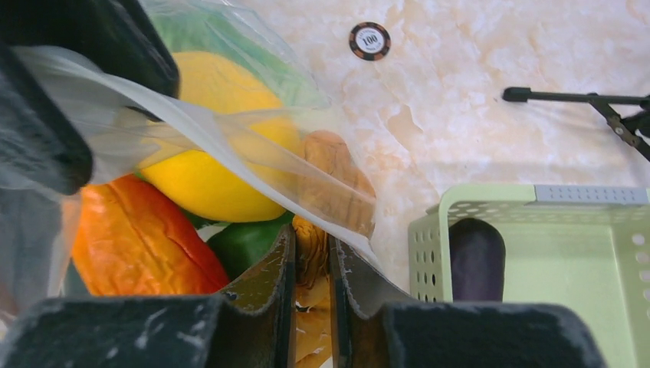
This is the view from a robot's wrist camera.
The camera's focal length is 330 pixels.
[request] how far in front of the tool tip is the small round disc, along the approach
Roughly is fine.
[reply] 23 cm
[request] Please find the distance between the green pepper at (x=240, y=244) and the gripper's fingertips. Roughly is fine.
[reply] 3 cm
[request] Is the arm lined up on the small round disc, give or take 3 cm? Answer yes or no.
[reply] no
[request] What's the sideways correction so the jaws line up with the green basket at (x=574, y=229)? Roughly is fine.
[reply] right by 23 cm
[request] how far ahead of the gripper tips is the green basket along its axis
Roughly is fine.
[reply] 8 cm
